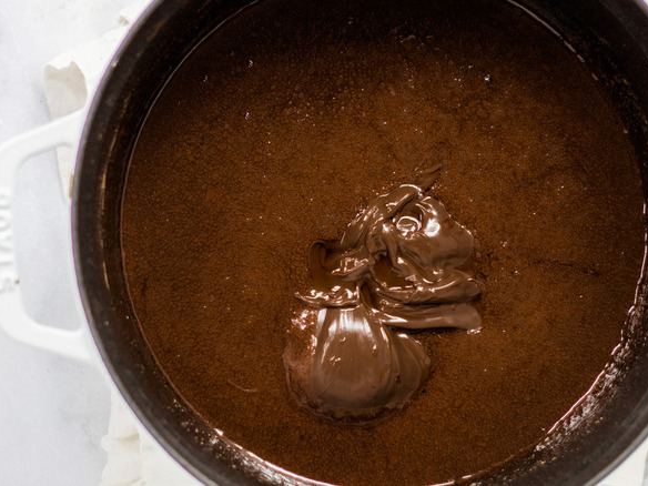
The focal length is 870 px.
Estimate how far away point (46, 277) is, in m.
0.449
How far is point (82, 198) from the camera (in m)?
0.345
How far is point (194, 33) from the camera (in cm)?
36.8
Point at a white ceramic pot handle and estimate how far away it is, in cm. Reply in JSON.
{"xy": [6, 246], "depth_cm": 36.3}
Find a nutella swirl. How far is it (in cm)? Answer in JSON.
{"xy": [377, 301], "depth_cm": 35.9}
